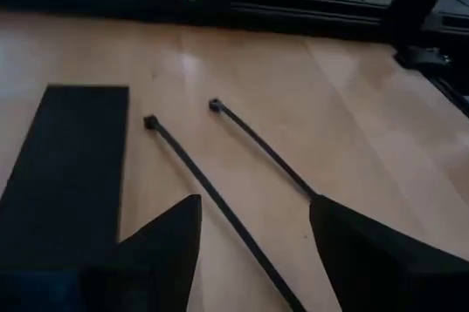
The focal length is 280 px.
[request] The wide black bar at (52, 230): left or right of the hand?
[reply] left
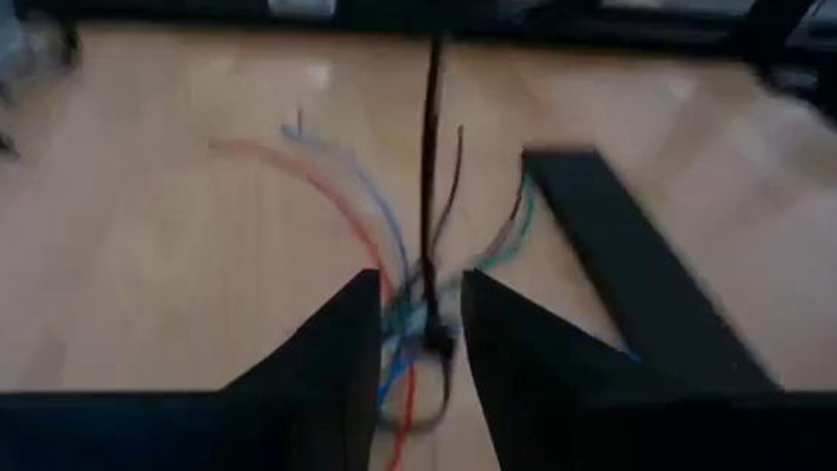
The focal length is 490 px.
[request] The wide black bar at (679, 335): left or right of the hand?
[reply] right
